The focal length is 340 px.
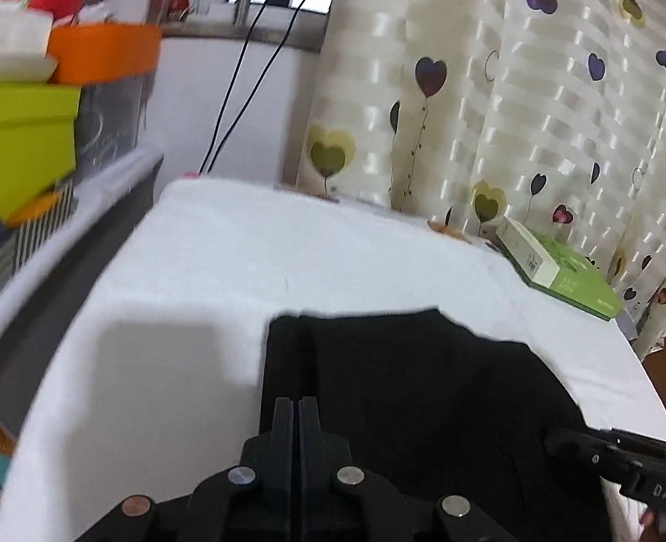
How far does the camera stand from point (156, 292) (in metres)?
0.22

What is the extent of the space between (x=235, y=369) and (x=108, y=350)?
8.0 cm

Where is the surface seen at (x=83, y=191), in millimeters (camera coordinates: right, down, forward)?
(-298, -111, 329)

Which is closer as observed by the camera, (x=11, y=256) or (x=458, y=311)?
(x=11, y=256)

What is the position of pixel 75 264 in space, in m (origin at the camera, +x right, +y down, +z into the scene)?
(-0.280, -0.018, 0.299)

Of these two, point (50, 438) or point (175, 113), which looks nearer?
point (50, 438)

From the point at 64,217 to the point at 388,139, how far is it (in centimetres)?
39.3

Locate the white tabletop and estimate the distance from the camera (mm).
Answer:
(200, 271), 251 mm

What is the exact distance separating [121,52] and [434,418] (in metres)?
0.49

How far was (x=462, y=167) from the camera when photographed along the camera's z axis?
492 mm

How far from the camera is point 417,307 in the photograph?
296 millimetres

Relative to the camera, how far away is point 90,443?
12.1 cm

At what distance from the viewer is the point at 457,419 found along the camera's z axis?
18.3 centimetres

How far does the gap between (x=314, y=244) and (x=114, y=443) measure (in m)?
0.25

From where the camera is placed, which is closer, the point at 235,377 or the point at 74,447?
the point at 74,447

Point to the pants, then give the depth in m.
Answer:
(410,409), 0.182 m

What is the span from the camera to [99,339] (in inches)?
6.79

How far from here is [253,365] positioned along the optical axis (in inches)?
7.69

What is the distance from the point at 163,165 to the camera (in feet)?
1.70
